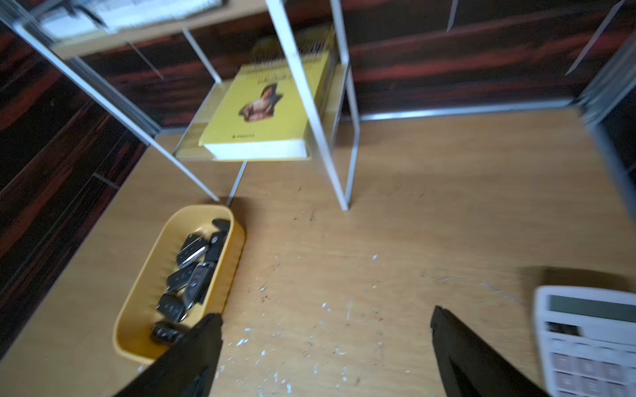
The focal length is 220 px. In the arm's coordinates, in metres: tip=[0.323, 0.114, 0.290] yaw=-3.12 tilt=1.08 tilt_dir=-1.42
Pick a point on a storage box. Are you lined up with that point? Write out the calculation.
Storage box: at (135, 346)
Where the gripper would land if it went straight down: (368, 349)
Error right in the image ~ -0.367 m
Error up in the image ~ 0.003 m
Image right, in the arm's axes = (cos(yaw), sin(yaw)) = (cos(-3.12), sin(-3.12)) = (-1.000, -0.022)
Image up, in the arm's axes = (-sin(yaw), cos(yaw)) = (0.022, -1.000)
Move = error right * image right + error up * image up = -0.367 * (-1.000, -0.022) + 0.003 * (0.022, -1.000) = (0.367, 0.005) m
New position = tip + move = (0.323, 0.114) + (0.367, 0.005) = (0.690, 0.119) m
Length of the move = sqrt(0.367**2 + 0.005**2) = 0.367 m
Lined up (within 0.02 m)? 0.367 >= 0.02, so no
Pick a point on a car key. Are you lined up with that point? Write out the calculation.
Car key: at (195, 248)
Where the gripper would land if it went straight down: (368, 349)
Error right in the image ~ -0.328 m
Error up in the image ~ 0.160 m
Image right, in the arm's axes = (cos(yaw), sin(yaw)) = (cos(-3.12), sin(-3.12)) = (-1.000, -0.022)
Image up, in the arm's axes = (-sin(yaw), cos(yaw)) = (0.022, -1.000)
Move = error right * image right + error up * image up = -0.328 * (-1.000, -0.022) + 0.160 * (0.022, -1.000) = (0.332, -0.153) m
New position = tip + move = (0.323, 0.114) + (0.332, -0.153) = (0.655, -0.039) m
Length of the move = sqrt(0.332**2 + (-0.153)**2) = 0.366 m
Lined up (within 0.02 m)? 0.366 >= 0.02, so no
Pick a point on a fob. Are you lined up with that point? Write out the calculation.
Fob: at (171, 308)
Where the gripper would land if it went straight down: (368, 349)
Error right in the image ~ -0.354 m
Error up in the image ~ 0.060 m
Image right, in the arm's axes = (cos(yaw), sin(yaw)) = (cos(-3.12), sin(-3.12)) = (-1.000, -0.022)
Image up, in the arm's axes = (-sin(yaw), cos(yaw)) = (0.022, -1.000)
Move = error right * image right + error up * image up = -0.354 * (-1.000, -0.022) + 0.060 * (0.022, -1.000) = (0.355, -0.052) m
New position = tip + move = (0.323, 0.114) + (0.355, -0.052) = (0.678, 0.062) m
Length of the move = sqrt(0.355**2 + (-0.052)**2) = 0.359 m
Lined up (within 0.02 m)? 0.359 >= 0.02, so no
